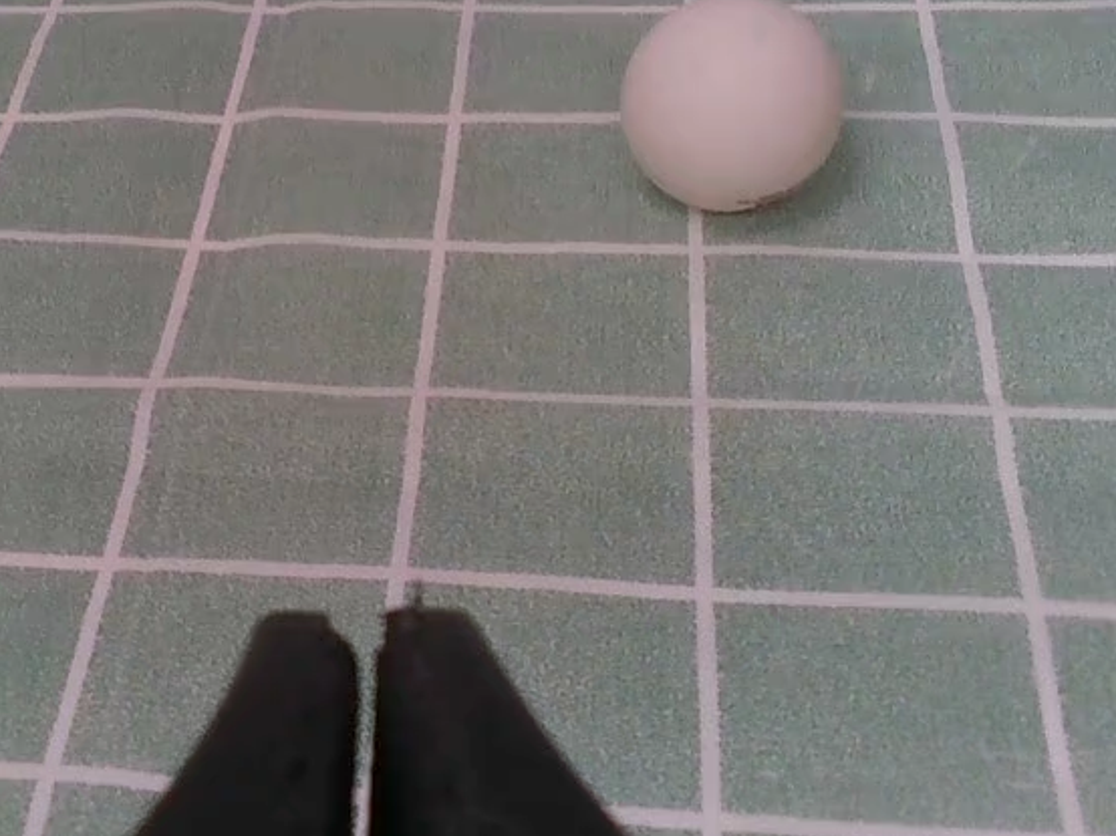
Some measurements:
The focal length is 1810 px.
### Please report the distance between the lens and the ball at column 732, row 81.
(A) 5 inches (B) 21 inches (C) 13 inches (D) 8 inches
(C)

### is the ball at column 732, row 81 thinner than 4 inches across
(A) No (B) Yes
(B)

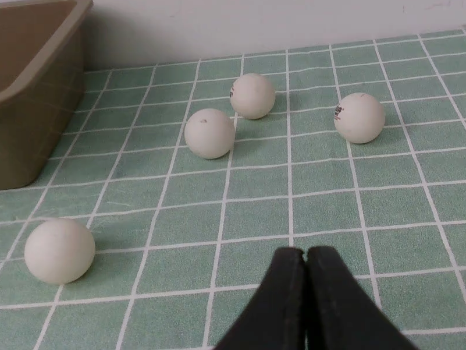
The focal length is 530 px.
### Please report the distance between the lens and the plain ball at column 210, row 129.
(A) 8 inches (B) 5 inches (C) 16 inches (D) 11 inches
(C)

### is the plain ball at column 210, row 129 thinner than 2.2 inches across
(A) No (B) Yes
(B)

